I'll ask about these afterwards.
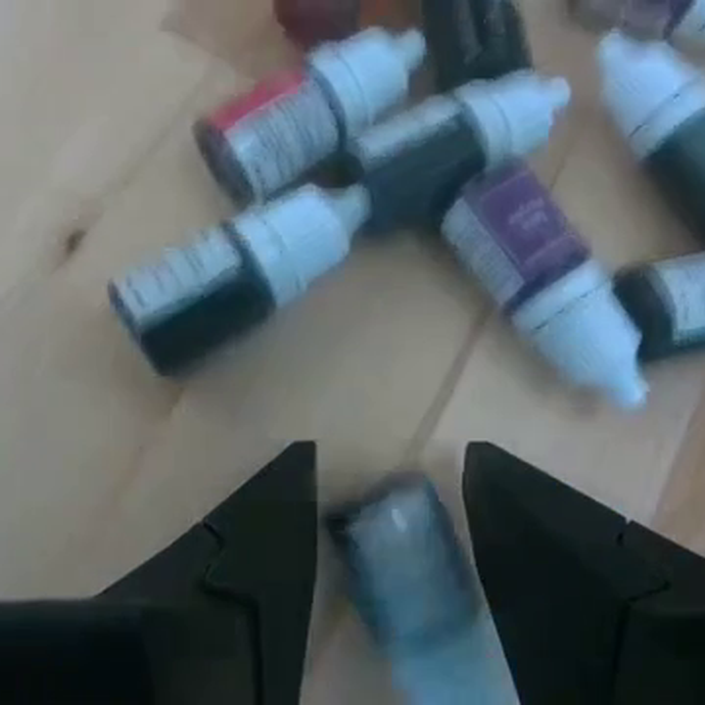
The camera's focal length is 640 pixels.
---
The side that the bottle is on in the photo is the left.
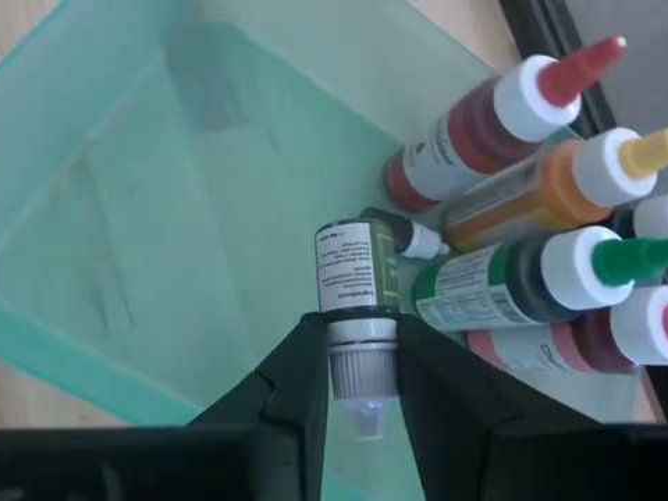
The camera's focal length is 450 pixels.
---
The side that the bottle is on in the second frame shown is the right.
